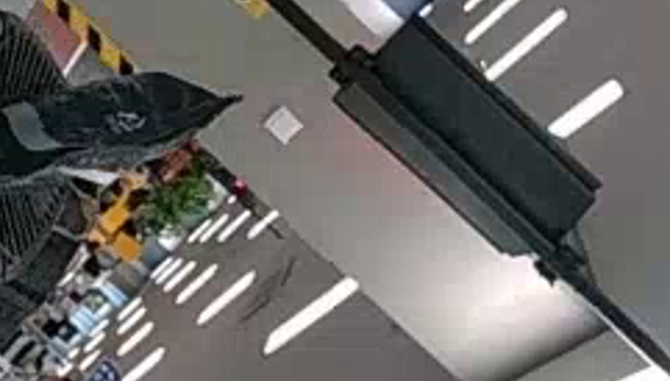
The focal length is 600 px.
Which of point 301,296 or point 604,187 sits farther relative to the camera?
point 301,296

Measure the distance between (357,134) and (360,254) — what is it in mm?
523

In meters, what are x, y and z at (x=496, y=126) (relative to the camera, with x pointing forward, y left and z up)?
(1.643, -0.417, 0.173)

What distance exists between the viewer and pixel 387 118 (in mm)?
1587

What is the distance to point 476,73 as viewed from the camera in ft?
5.34

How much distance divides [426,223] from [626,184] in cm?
137.5

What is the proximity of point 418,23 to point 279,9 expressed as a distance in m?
0.36

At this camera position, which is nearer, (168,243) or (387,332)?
(387,332)

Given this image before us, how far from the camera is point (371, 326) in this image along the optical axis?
413.0 cm

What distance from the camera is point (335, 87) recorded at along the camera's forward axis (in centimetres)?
230.1

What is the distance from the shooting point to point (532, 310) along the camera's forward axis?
256.6cm

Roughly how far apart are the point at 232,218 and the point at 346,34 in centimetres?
811.0

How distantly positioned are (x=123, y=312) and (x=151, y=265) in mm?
974

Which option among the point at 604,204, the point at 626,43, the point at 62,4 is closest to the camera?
the point at 62,4

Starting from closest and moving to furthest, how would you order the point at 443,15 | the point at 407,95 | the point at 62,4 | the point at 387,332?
the point at 407,95 < the point at 62,4 < the point at 387,332 < the point at 443,15

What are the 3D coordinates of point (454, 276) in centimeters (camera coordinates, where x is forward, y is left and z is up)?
(254.4, -47.0, -34.2)

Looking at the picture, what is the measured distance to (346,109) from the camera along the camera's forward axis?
5.564 ft

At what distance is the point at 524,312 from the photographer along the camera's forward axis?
2.58m

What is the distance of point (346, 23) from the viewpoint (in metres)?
2.44

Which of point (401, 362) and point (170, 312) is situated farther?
point (170, 312)

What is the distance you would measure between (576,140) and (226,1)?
2.68 m

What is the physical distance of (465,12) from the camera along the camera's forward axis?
923.7cm

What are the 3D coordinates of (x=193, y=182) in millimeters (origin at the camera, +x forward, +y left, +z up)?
(9781, 2359, 144)
